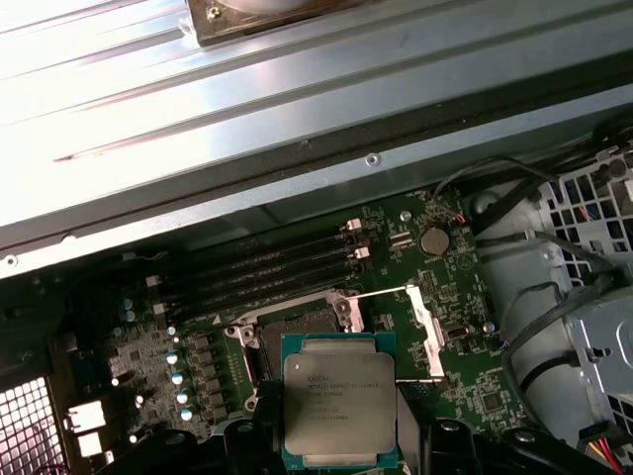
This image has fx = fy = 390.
Query: Looking at this photo, what's the depth of the cpu cover near [423, 321]? [cm] Return JSON.
Result: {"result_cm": 28.4}
Query: Find the depth of the spot at [197, 146]. [cm] Return JSON.
Result: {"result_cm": 30.2}
Query: What's the z-distance of the spot at [215, 406] from the camera? [cm] Return JSON.
Result: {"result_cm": 28.1}
Query: what's the real distance the spot at [39, 113] to the cpu cover near [423, 321]
[cm] Return JSON.
Result: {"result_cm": 34.0}
Query: What's the z-distance of the spot at [405, 85] from the camera? [cm] Return JSON.
Result: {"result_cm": 29.8}
Query: What is the depth value of the spot at [606, 137]? [cm] Return JSON.
Result: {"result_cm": 23.8}
Query: At what distance from the camera does the spot at [614, 163] appear? [cm] Return JSON.
Result: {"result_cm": 21.9}
